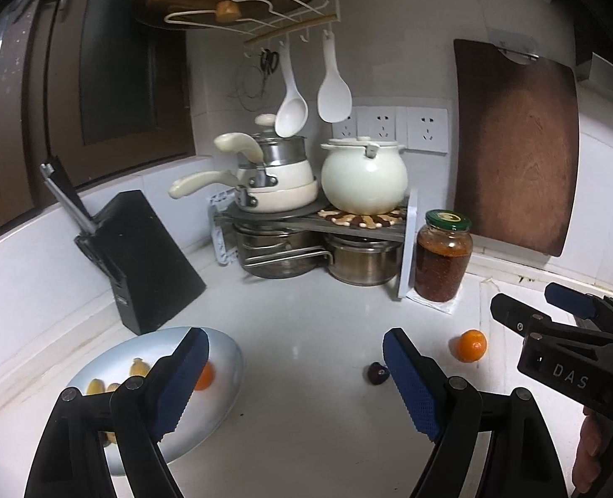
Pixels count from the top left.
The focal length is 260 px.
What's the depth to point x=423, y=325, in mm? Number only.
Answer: 365
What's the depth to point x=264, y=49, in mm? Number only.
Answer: 418
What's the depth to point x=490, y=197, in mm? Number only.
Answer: 393
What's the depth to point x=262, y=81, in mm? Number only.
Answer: 469
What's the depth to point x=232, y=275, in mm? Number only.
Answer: 539
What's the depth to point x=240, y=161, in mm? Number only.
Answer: 484
